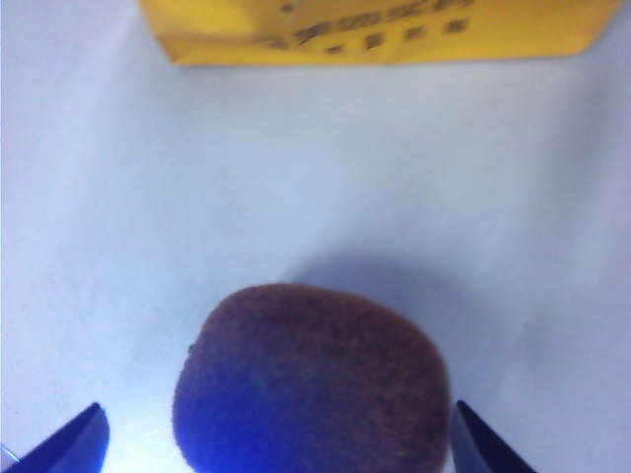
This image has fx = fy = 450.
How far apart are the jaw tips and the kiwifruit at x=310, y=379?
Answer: 0.4 inches
